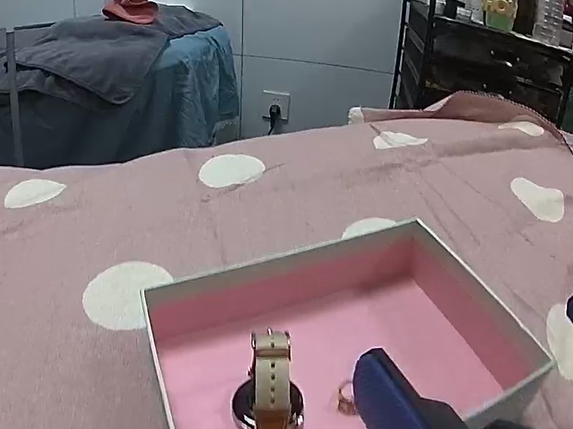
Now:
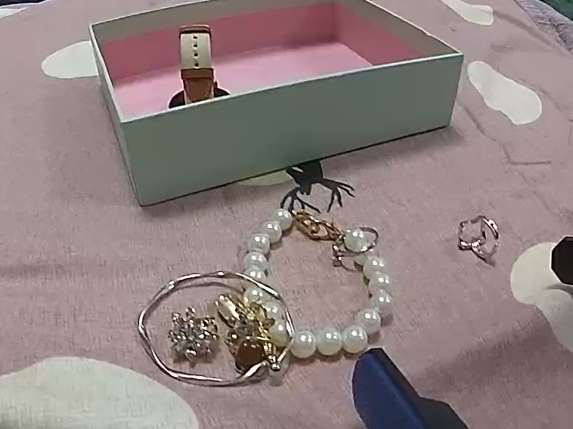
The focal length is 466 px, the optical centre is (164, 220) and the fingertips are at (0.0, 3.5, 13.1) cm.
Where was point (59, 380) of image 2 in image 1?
out of view
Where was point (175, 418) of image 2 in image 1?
out of view
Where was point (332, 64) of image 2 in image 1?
[407, 323]
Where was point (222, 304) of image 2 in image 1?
out of view
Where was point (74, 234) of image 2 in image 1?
out of view
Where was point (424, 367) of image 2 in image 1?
out of view
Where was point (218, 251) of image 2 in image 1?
out of view
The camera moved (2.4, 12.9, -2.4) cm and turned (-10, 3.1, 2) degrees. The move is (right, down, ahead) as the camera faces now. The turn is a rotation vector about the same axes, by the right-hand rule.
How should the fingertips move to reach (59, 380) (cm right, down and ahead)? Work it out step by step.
Match in image 1: out of view, so can't triangulate
Estimated depth ~ 14.0 cm
Right of the camera ~ -3.4 cm
Down from the camera ~ 5.1 cm
Offset = (right, down, depth) - fingertips = (-3.4, 5.1, 14.0) - (0.0, 3.5, 13.1) = (-3.4, 1.6, 0.9) cm
If I closed now, would that point be between the fingertips? no
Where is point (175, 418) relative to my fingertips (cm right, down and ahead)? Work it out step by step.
Match in image 1: out of view, so can't triangulate
Estimated depth ~ 12.5 cm
Right of the camera ~ 0.3 cm
Down from the camera ~ 5.7 cm
Offset = (right, down, depth) - fingertips = (0.3, 5.7, 12.5) - (0.0, 3.5, 13.1) = (0.3, 2.2, -0.6) cm
If I closed now, would that point be between the fingertips? no
